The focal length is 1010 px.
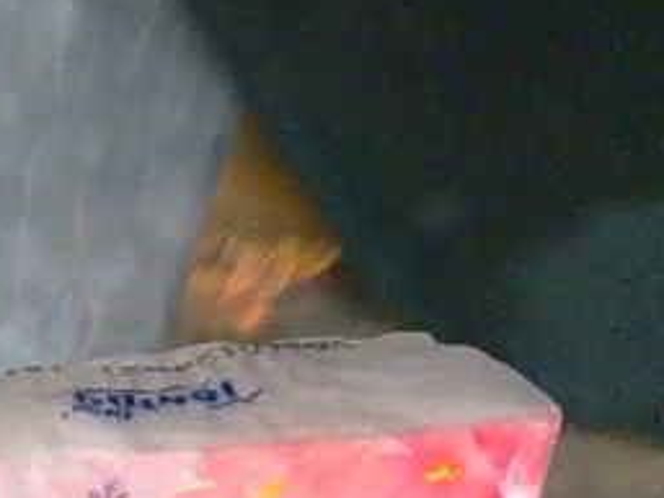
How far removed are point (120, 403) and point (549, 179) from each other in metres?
0.15

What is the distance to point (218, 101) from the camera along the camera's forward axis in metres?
0.20

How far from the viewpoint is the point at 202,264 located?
0.20 metres

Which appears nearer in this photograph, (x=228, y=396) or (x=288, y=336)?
(x=228, y=396)

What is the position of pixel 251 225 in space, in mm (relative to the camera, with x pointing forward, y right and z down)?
(198, -16, -4)

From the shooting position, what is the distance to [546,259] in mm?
204

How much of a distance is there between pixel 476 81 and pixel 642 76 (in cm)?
3.1

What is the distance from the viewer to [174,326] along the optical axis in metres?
0.20

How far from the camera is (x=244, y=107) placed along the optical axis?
203 millimetres

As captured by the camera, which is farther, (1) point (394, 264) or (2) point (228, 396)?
(1) point (394, 264)

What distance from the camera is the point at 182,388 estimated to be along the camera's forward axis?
6.7 cm

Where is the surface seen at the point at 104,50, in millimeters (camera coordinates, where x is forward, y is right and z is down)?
(203, -46, -40)

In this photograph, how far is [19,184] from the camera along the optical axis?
0.647ft

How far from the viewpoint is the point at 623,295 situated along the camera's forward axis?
0.671ft

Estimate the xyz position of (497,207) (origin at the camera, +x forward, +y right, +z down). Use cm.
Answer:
(20.4, 3.1, -0.8)

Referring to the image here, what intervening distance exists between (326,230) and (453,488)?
0.14m

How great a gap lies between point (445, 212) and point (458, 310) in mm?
19

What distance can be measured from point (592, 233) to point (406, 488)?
0.15 m

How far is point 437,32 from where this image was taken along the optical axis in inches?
8.14

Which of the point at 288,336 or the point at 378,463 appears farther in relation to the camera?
the point at 288,336

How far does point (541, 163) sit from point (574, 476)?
0.06 meters
